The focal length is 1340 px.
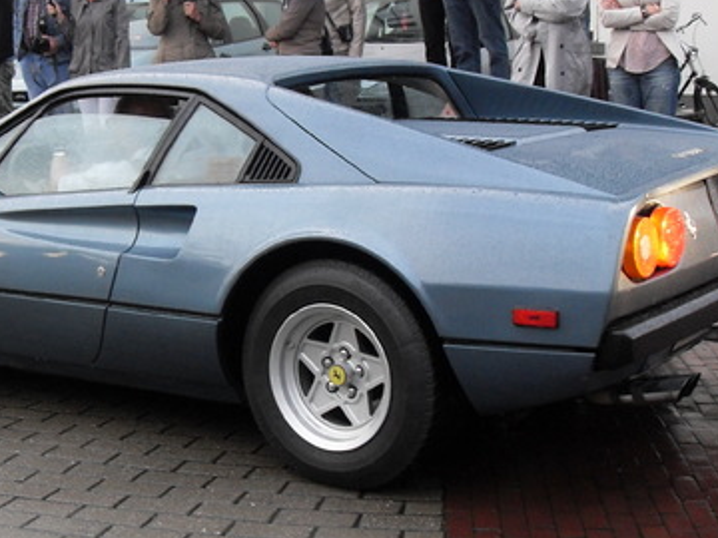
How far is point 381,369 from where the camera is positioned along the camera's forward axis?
161 inches

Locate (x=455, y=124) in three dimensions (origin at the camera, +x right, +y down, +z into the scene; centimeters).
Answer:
(36, -54, 504)

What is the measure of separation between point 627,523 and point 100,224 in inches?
79.5

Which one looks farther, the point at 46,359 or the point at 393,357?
the point at 46,359

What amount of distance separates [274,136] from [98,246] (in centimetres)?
75

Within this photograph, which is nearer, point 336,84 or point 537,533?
point 537,533

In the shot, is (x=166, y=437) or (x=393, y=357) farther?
(x=166, y=437)

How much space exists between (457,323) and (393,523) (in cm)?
63

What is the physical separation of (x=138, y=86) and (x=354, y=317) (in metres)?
1.37

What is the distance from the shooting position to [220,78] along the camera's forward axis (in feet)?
15.3

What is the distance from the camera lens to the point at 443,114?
542cm

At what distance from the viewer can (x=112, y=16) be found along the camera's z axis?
9.90m

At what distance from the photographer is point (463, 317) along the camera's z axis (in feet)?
12.7

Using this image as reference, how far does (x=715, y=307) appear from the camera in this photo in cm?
407

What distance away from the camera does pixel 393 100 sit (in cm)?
523

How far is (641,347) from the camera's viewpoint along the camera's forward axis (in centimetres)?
377

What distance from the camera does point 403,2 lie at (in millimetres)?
13657

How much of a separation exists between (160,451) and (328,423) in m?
0.74

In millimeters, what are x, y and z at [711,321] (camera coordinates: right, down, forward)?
(1037, 154, 4062)

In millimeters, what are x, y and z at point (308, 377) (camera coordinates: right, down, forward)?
(-163, 346, 4297)

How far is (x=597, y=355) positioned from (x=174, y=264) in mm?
1439
